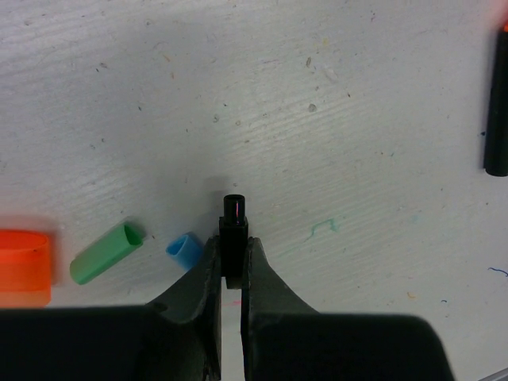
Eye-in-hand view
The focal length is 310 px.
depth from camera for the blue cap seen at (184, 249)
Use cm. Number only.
14.1
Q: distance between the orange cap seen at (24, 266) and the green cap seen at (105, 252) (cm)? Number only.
3.0
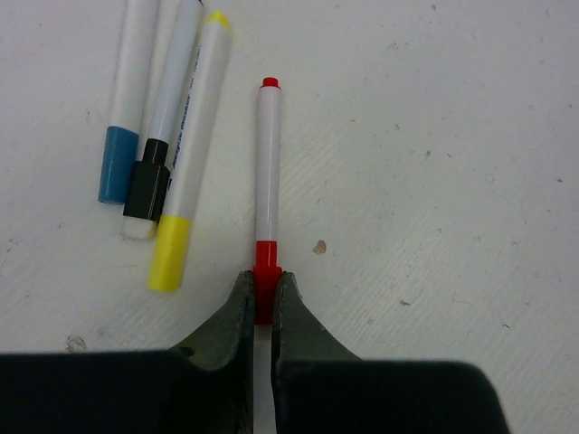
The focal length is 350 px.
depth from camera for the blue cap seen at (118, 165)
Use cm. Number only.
14.0
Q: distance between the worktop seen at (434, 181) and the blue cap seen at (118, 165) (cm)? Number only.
14.2
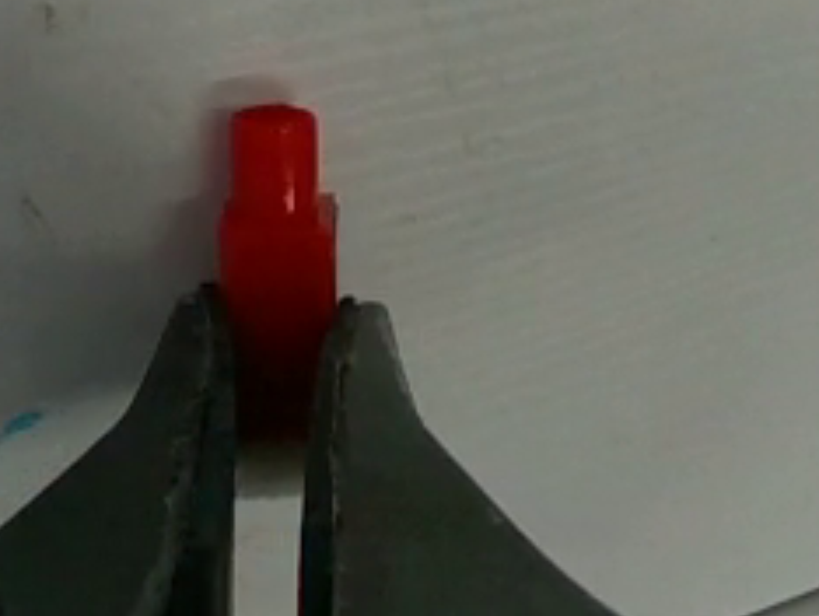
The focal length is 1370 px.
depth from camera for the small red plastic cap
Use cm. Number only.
14.2
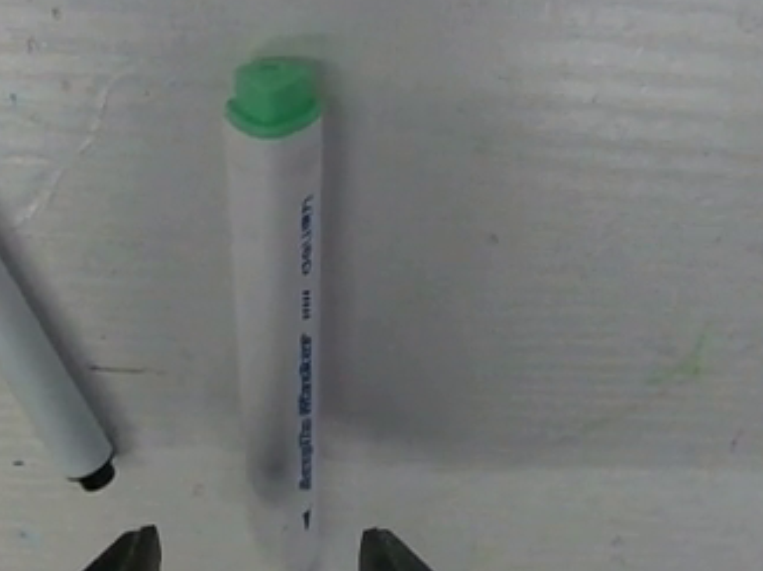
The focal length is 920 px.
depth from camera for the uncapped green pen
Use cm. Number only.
14.3
